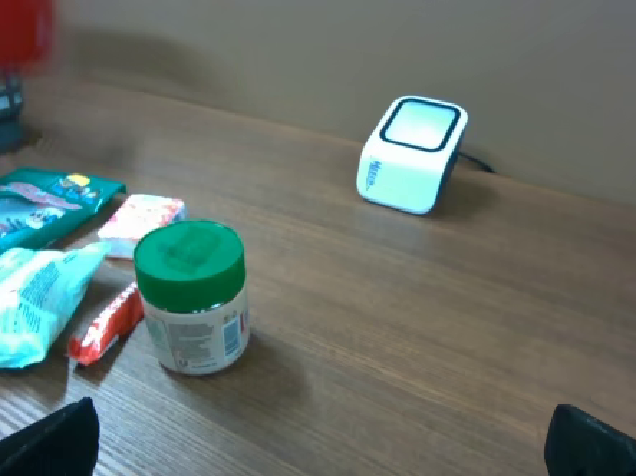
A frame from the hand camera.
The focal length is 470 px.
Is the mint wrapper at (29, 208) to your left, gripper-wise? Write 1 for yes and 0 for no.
1
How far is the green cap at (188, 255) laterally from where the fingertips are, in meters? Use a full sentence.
To line the gripper up with the green cap at (188, 255), it needs to move 0.080 meters left.
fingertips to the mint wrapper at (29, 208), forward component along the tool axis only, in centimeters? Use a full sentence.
The approach-axis offset between the TCP and the mint wrapper at (29, 208) is 33.3 centimeters.
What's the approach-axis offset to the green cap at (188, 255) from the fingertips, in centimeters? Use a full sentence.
The approach depth from the fingertips to the green cap at (188, 255) is about 17.7 centimeters.
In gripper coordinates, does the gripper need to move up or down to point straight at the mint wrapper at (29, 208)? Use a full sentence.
In the tool frame, the vertical direction toward the mint wrapper at (29, 208) is down.
